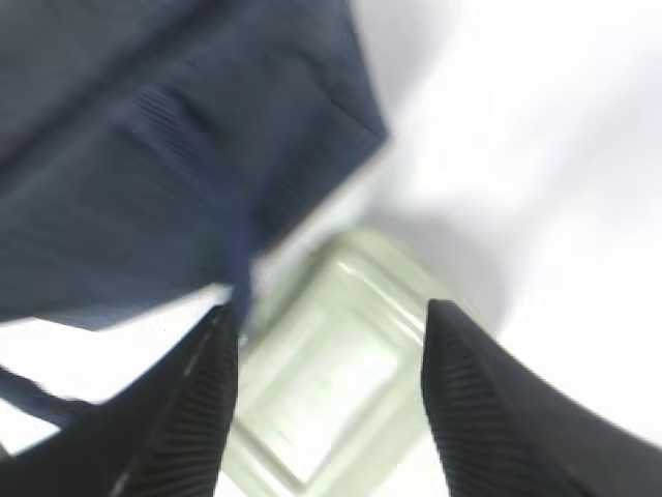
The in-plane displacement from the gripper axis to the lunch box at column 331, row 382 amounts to 0.3 cm right and 9.9 cm down.
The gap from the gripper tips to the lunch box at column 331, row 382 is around 13.9 cm.
